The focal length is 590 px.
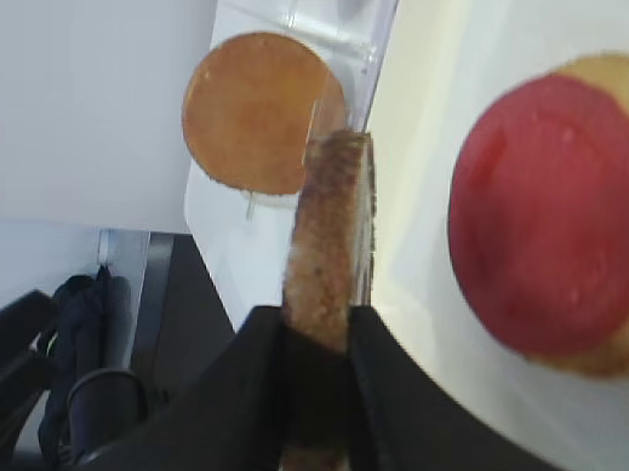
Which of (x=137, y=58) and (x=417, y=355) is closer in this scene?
(x=417, y=355)

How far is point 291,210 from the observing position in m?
0.447

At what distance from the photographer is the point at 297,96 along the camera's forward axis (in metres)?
0.343

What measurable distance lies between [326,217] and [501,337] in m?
0.108

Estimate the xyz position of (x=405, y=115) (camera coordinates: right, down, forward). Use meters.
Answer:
(0.045, -0.059, 0.290)

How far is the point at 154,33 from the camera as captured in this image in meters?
0.774

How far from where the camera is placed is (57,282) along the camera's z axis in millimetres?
1452

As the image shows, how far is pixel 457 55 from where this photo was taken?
10.50 inches

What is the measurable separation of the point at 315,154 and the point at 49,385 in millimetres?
331

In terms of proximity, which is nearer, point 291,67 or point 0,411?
point 291,67

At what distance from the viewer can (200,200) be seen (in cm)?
73.4

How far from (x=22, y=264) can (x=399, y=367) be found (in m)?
1.490

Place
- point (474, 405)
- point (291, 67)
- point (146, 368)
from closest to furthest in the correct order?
point (474, 405) < point (291, 67) < point (146, 368)

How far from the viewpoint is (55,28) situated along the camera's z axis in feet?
2.383

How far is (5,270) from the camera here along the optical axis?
139.6 cm

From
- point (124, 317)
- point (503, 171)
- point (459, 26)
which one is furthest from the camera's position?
point (124, 317)

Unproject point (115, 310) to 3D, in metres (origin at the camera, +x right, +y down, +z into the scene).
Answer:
(-0.428, 0.161, 1.290)

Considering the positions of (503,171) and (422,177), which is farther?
(422,177)

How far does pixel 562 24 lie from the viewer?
21.2cm

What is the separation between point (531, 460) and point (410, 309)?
22.3 centimetres

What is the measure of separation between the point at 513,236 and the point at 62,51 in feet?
2.301

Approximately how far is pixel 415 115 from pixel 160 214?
618 millimetres

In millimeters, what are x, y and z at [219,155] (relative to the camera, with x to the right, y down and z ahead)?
(-55, -46, 341)
